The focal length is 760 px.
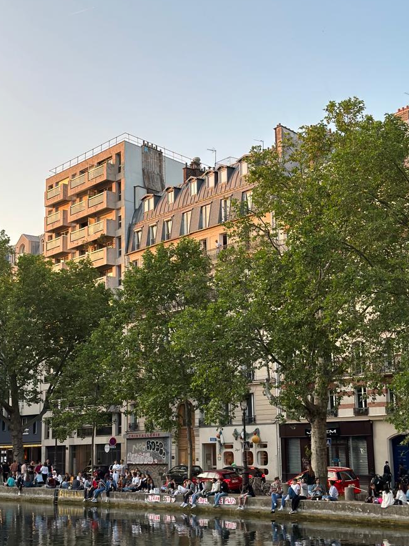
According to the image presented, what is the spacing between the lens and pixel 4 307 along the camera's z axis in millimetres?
52653

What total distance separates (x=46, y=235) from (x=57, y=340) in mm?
25639

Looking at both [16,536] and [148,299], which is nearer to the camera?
[16,536]

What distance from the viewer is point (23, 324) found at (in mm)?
51523

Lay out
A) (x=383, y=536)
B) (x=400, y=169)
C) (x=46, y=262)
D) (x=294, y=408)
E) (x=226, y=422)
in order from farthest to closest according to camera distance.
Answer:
(x=46, y=262)
(x=226, y=422)
(x=294, y=408)
(x=400, y=169)
(x=383, y=536)

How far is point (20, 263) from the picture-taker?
5350 centimetres

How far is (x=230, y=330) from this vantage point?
109ft

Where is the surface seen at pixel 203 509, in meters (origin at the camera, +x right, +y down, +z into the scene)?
(-0.04, 10.31, 33.06)

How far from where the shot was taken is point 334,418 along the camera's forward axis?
1880 inches

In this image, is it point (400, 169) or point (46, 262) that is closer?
point (400, 169)

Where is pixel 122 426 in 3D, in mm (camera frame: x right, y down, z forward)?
(-7017, 13028, 64545)

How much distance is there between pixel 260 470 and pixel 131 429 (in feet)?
68.1

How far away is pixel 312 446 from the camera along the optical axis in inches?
1302

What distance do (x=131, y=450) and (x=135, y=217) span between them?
20.4 metres

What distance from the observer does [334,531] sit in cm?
2398

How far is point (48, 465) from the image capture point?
56673mm

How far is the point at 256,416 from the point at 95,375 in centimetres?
1170

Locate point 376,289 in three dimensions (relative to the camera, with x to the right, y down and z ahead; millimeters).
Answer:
(6066, 591, 26719)

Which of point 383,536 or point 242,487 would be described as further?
point 242,487

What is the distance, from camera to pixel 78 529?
27368 mm

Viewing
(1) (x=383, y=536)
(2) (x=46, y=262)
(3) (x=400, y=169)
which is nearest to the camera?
(1) (x=383, y=536)

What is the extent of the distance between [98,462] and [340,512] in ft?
141

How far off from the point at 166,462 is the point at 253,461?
32.2 ft
